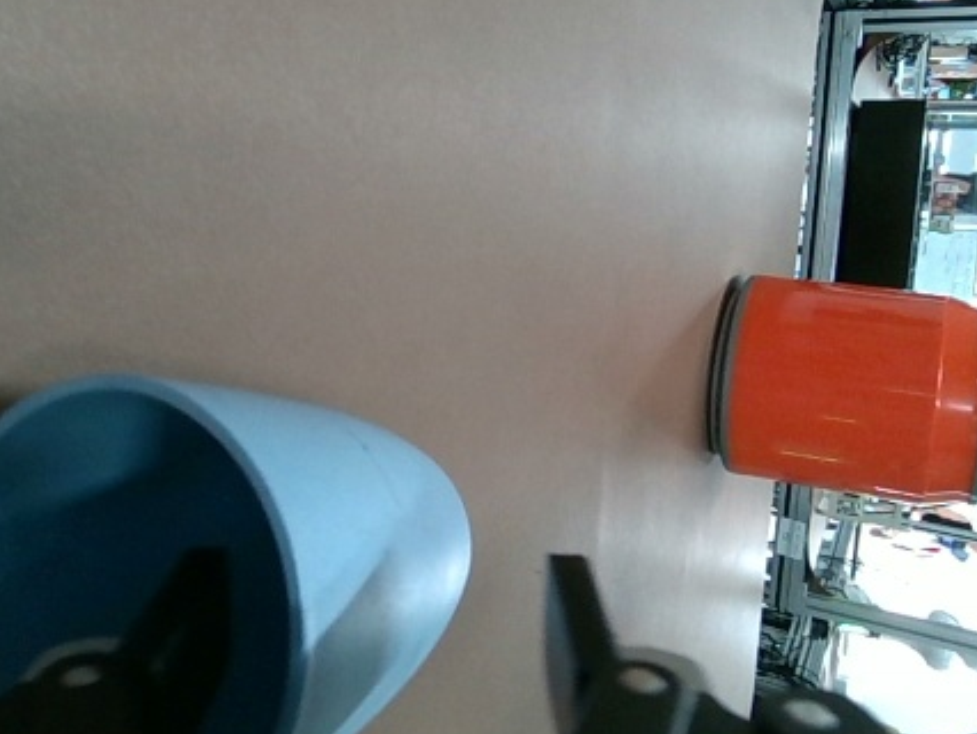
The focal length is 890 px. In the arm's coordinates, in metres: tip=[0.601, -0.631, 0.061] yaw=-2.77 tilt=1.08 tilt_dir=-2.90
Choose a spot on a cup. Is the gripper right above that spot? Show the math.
Cup: pixel (370, 514)
Going straight down, the gripper lands at: (387, 628)
Gap right in the image ~ -0.001 m
Gap up in the image ~ 0.023 m
Image right, in the arm's axes = (cos(yaw), sin(yaw)) = (cos(-2.77), sin(-2.77)) = (-0.932, -0.363)
Image up, in the arm's axes = (-sin(yaw), cos(yaw)) = (0.363, -0.932)
Move = gap right * image right + gap up * image up = -0.001 * (-0.932, -0.363) + 0.023 * (0.363, -0.932) = (0.009, -0.021) m
New position = tip + move = (0.601, -0.631) + (0.009, -0.021) = (0.610, -0.652) m
Length of the move = sqrt(0.009**2 + (-0.021)**2) = 0.023 m
Lined up (within 0.02 m)? 0.023 >= 0.02, so no
